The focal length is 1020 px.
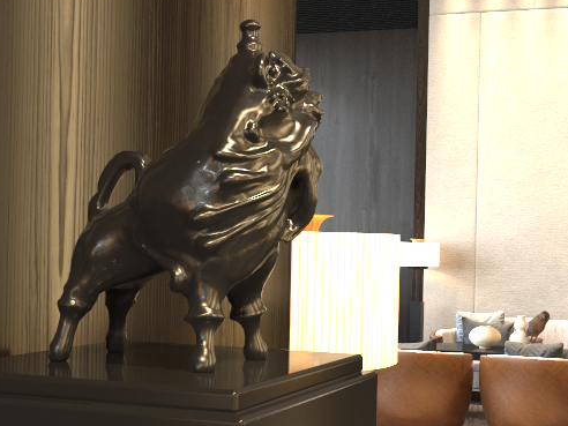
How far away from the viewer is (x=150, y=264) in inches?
28.2

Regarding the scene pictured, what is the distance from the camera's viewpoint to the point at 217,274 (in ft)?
2.20

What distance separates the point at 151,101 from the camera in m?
1.04

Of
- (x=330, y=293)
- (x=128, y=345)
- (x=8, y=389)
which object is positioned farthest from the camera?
(x=330, y=293)

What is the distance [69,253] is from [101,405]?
32cm

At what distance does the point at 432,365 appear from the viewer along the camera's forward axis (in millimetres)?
6621

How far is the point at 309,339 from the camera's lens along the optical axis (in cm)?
149

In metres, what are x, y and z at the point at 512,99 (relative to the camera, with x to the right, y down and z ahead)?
(2.01, -1.00, 8.92)

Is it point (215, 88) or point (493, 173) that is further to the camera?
point (493, 173)

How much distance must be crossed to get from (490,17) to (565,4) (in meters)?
0.67

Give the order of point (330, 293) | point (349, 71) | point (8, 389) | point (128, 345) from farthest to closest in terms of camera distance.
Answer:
1. point (349, 71)
2. point (330, 293)
3. point (128, 345)
4. point (8, 389)

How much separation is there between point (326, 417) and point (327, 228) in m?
12.1

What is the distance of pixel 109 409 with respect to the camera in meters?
0.61

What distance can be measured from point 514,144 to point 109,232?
8.49 m

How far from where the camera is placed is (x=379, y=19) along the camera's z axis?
12.0 meters

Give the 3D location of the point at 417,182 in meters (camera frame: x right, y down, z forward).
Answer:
(1.21, -0.27, 9.23)

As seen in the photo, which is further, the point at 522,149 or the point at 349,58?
the point at 349,58

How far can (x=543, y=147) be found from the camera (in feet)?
28.9

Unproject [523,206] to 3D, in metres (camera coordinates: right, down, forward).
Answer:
(2.10, -0.06, 8.85)

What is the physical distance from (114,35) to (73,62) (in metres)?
0.07

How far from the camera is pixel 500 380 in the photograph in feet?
21.1

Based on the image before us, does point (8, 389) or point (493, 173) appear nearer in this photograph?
point (8, 389)

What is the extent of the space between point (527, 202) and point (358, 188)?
4.02m
